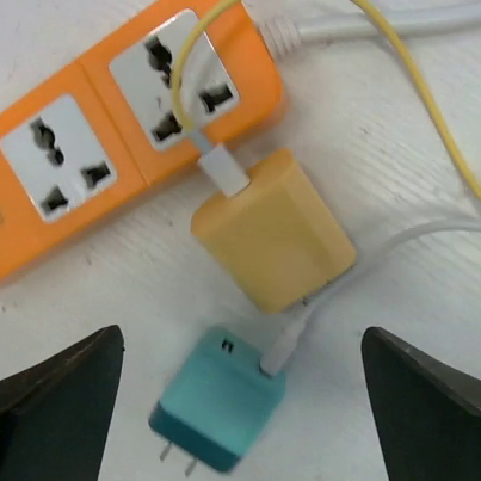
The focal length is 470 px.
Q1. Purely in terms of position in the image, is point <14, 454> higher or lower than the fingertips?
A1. Lower

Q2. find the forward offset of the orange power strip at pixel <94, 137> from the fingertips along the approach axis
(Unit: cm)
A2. Around 5.8 cm

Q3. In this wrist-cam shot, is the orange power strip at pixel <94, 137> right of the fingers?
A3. Nope

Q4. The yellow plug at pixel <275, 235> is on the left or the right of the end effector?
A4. Right

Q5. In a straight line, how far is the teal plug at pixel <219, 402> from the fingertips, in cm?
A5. Around 4.1 cm

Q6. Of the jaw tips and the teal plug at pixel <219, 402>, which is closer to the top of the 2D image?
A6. The jaw tips

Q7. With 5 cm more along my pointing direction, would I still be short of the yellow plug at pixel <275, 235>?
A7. Nope

